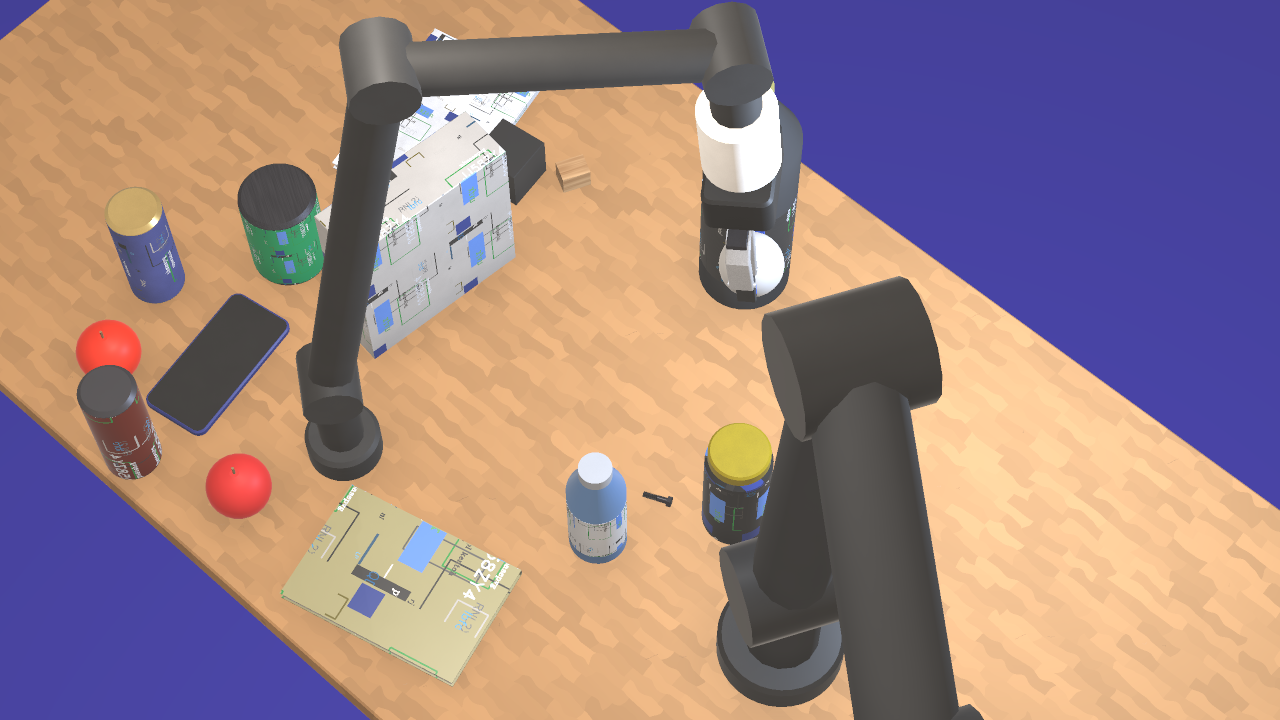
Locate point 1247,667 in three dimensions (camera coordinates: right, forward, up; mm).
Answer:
(540, 2131, -273)

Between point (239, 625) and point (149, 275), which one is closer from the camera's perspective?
point (149, 275)

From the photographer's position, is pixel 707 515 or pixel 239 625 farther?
pixel 239 625

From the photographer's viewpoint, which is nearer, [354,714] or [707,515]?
[707,515]

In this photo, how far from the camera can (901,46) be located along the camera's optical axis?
3411mm

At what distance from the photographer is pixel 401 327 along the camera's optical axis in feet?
7.45

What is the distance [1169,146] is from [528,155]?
1311 millimetres

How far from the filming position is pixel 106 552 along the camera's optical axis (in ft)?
9.97

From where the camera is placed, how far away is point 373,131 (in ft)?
5.77

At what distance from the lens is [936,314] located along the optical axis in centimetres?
230.3

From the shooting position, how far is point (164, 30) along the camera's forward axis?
2.46 m

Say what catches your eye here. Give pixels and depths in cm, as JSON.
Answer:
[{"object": "bottle", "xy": [596, 510], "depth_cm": 208.7}]

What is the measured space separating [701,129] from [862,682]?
0.54m

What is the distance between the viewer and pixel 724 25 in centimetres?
178.4

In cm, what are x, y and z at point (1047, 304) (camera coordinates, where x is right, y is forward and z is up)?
(54.6, 320.9, 7.4)

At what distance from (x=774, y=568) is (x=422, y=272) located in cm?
51.2

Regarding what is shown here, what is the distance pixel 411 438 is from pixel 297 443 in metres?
0.11

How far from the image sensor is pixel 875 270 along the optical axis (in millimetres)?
2327
